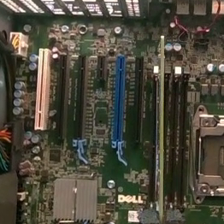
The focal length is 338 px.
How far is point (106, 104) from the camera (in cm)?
36.4
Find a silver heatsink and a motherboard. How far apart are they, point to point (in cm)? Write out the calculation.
Silver heatsink: at (75, 199), depth ≈ 34.9 cm
Motherboard: at (221, 82), depth ≈ 36.2 cm
Difference in the image plane ≈ 19.7 cm
Depth difference = 36.2 − 34.9 = 1.3 cm
Distance = √(difference in the image plane² + depth difference²) = √(19.7² + 1.3²) = 19.7 cm
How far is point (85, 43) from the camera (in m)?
0.369
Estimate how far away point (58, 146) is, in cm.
36.2
